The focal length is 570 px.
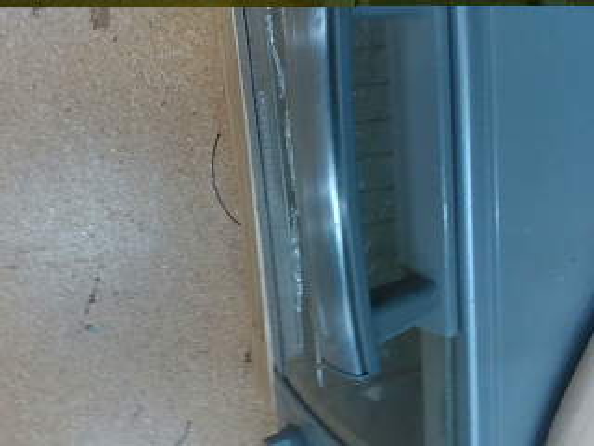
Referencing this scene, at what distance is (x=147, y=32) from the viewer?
379 millimetres

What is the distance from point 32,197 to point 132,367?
0.140m

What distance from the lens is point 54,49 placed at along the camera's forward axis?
0.365 m

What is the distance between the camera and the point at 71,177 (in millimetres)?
383

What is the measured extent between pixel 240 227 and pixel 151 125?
0.315 feet

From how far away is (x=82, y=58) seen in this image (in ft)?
1.217

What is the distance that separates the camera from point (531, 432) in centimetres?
21.5

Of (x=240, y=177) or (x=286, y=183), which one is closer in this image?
(x=286, y=183)

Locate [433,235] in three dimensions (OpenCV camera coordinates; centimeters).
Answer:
(4.5, 0.5, 19.8)

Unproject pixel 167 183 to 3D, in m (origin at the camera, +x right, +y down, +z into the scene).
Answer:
(-0.097, -0.026, 0.401)

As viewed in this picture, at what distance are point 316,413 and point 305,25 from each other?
0.734 ft

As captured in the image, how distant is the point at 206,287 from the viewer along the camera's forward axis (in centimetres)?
42.3

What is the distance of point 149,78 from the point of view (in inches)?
15.14

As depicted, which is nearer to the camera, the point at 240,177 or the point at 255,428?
the point at 240,177

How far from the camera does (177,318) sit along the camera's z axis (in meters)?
0.421

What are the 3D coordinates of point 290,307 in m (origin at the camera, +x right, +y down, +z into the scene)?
(-0.009, 0.054, 0.353)

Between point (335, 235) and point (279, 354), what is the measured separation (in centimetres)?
21.6

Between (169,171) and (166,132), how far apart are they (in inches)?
1.07

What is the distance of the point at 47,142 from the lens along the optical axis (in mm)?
374

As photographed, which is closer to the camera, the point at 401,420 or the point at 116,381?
the point at 401,420

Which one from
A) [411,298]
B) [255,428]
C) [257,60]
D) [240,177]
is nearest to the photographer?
[411,298]

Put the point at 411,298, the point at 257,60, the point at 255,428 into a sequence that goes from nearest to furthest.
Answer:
the point at 411,298 → the point at 257,60 → the point at 255,428

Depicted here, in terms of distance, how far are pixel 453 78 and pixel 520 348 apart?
0.326 ft
